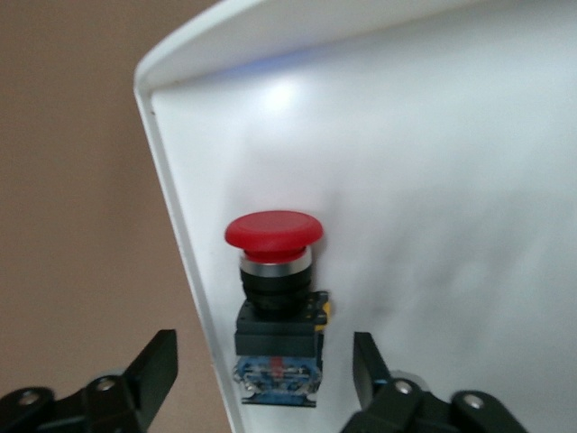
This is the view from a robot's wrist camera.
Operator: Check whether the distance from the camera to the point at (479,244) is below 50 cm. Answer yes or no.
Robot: Yes
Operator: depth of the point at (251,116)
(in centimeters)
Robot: The camera is separated from the point at (251,116) by 21.0 cm.
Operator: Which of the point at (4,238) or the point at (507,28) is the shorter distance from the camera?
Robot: Measured from the camera, the closer of the point at (4,238) and the point at (507,28) is the point at (507,28).
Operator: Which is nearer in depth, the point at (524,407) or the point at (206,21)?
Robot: Measured from the camera, the closer of the point at (524,407) and the point at (206,21) is the point at (206,21).
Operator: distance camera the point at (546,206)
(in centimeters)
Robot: Seen from the camera, the point at (546,206) lies at a depth of 17.8 cm.
